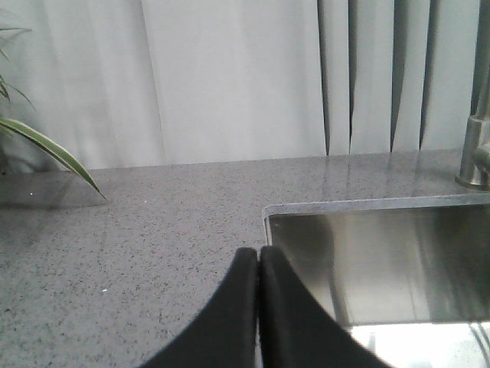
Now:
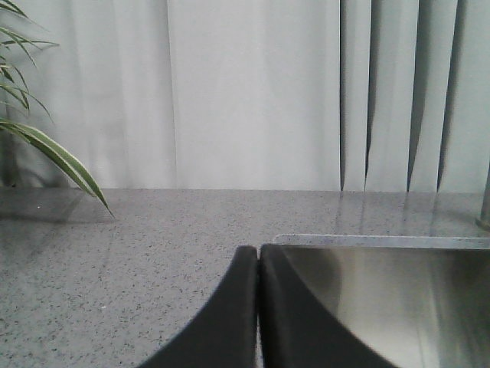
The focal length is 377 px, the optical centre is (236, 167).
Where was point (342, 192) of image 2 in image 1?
[328, 157]
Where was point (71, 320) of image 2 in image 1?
[75, 305]
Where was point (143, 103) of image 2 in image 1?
[124, 81]
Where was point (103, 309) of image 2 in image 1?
[104, 292]
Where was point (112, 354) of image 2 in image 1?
[117, 334]
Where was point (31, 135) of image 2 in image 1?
[16, 129]
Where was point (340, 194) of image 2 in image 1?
[326, 159]
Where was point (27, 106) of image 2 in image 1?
[6, 96]
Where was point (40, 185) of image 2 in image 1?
[30, 171]
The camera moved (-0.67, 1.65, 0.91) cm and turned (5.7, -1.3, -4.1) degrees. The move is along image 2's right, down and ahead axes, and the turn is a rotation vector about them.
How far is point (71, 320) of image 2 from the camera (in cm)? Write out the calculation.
Match in image 1: (75, 305)
Lens distortion: small
Corrected for the turn = (75, 305) rotated by (-5.7, 1.3, 4.1) degrees = (68, 335)
Shift in y = 335 - 320 = 15 px
Pixels from centre = 335 - 167 = 168 px
Depth = (focal length × move down - pixels from centre × move ahead) / shift = (377 × 1.65 - 168 × 0.91) / 15 = (622.05 - 152.88) / 15 = 469.17 / 15 = 31.3 cm
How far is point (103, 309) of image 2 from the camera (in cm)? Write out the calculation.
Match in image 1: (104, 292)
Lens distortion: small
Corrected for the turn = (104, 292) rotated by (-5.7, 1.3, 4.1) degrees = (99, 324)
Shift in y = 324 - 309 = 15 px
Pixels from centre = 324 - 167 = 157 px
Depth = (focal length × move down - pixels from centre × move ahead) / shift = (377 × 1.65 - 157 × 0.91) / 15 = (622.05 - 142.87) / 15 = 479.18 / 15 = 31.9 cm
